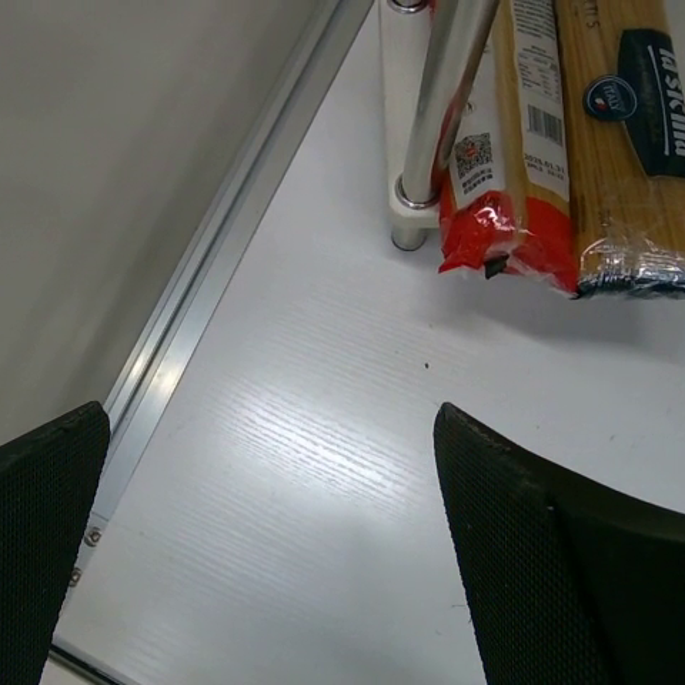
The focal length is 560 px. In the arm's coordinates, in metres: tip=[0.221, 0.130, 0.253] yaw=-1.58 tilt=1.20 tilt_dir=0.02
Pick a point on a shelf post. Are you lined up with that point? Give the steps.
Shelf post: pixel (440, 87)
Spot straight below the gripper: (307, 483)
Error right in the picture ≈ 0.069 m
Error up in the picture ≈ 0.166 m
Picture right, in the arm's axes = (cos(yaw), sin(yaw)) = (cos(-1.58), sin(-1.58)) = (-0.009, -1.000)
Picture up, in the arm's axes = (-sin(yaw), cos(yaw)) = (1.000, -0.009)
Move = error right × picture right + error up × picture up = 0.069 × (-0.009, -1.000) + 0.166 × (1.000, -0.009) = (0.165, -0.070) m
New position = tip + move = (0.221, 0.130) + (0.165, -0.070) = (0.386, 0.060) m
Length of the move = √(0.165² + (-0.070)²) = 0.179 m
Lined up (within 0.02 m)? 0.179 ≥ 0.02, so no
